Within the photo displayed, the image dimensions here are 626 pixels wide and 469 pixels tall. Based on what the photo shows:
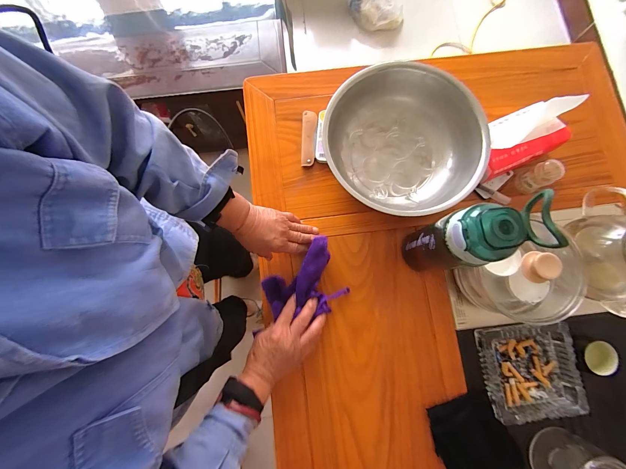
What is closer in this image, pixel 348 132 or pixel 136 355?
pixel 136 355

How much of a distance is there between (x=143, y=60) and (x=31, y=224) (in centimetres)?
99.9

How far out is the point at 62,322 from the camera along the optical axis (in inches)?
6.81

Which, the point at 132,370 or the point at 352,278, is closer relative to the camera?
the point at 132,370

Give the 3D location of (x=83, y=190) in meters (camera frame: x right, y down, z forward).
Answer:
(-0.170, -0.033, 0.206)

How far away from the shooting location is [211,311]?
447mm

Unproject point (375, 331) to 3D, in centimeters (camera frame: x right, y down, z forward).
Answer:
(11.4, 17.7, 50.6)

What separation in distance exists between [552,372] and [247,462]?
1.304 m

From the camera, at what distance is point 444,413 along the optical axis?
1.572 feet

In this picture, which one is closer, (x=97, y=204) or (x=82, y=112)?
(x=97, y=204)

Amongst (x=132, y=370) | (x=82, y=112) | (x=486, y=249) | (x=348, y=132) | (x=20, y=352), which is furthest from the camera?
(x=348, y=132)

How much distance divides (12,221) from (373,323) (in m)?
0.480

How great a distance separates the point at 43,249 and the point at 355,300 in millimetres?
436

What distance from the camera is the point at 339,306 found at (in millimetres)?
515

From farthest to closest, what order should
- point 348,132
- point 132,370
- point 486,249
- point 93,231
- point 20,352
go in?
point 348,132 → point 486,249 → point 132,370 → point 93,231 → point 20,352

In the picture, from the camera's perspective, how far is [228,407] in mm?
391

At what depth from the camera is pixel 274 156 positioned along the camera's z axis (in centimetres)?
56.8

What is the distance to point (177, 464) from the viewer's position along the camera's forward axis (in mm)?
334

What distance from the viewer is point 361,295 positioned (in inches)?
20.45

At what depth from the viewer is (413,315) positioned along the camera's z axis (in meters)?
0.507

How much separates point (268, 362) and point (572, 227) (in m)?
0.592

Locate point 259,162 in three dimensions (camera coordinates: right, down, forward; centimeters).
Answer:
(-10.9, -14.7, 56.9)

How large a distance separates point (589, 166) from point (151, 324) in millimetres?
815
